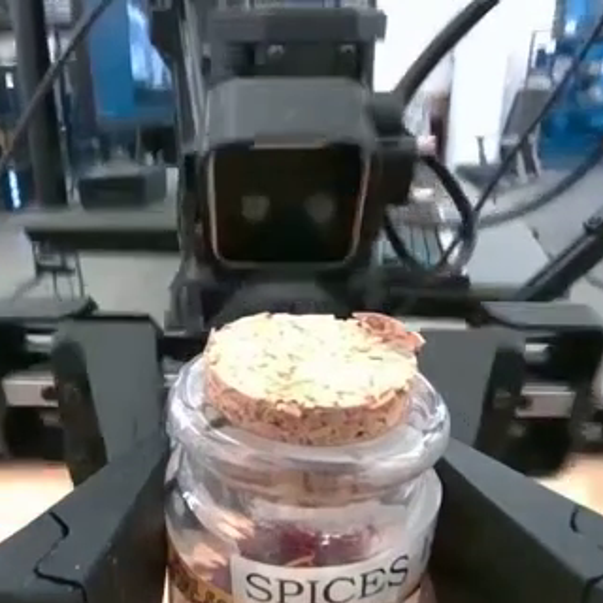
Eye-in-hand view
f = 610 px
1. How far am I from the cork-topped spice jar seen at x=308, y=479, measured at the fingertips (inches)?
1.4 inches
